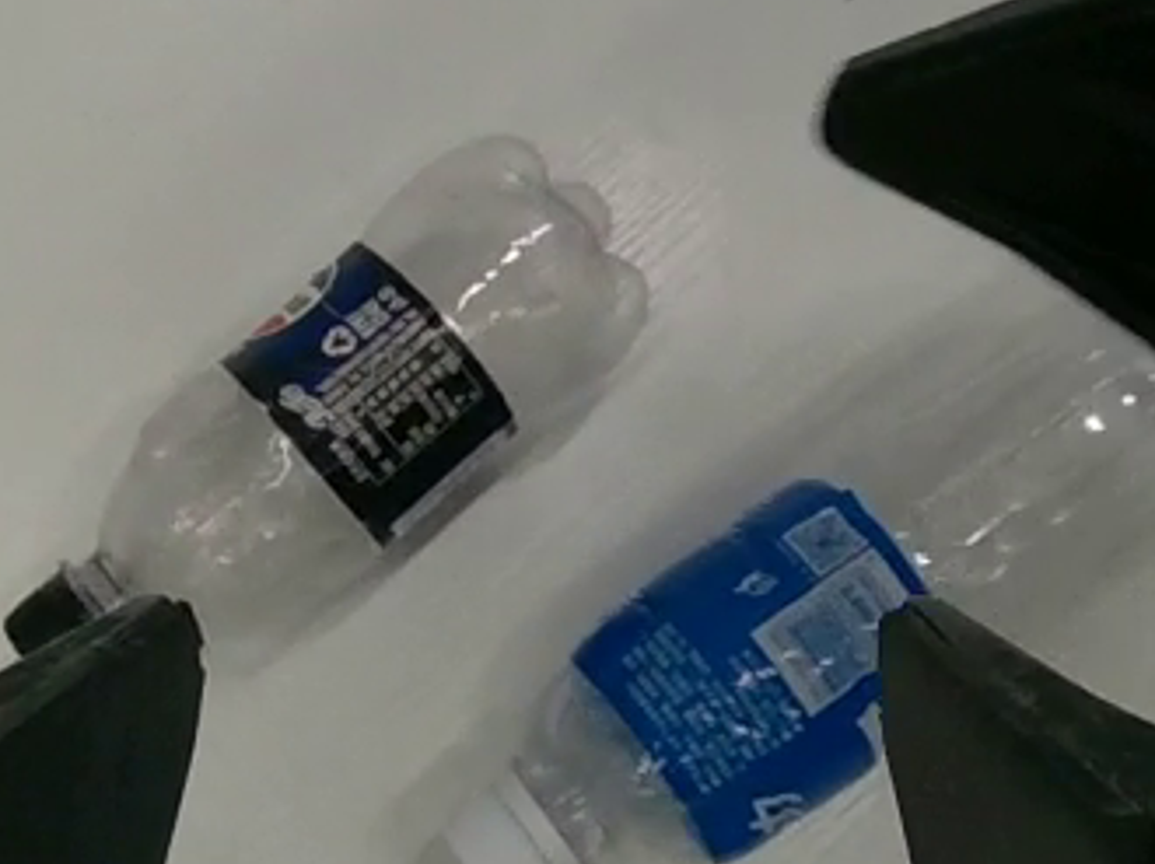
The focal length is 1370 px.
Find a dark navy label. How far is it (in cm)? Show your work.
Location: (383, 397)
Edge pixels: (294, 298), (451, 477)
Size in the image = sqrt((451 - 294)**2 + (477 - 298)**2) = 238 px
Real size ~ 5.0 cm
Depth = focal length * real size / size in the image = 1370 * 5.0 / 238 = 28.8 cm
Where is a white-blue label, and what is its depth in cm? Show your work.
Location: (733, 666)
Edge pixels: (651, 754), (913, 567)
Size in the image = sqrt((913 - 651)**2 + (754 - 567)**2) = 322 px
Real size ~ 6.7 cm
Depth = focal length * real size / size in the image = 1370 * 6.7 / 322 = 28.5 cm
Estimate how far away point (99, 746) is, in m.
0.119
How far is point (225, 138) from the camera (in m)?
0.339
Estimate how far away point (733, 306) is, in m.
0.354
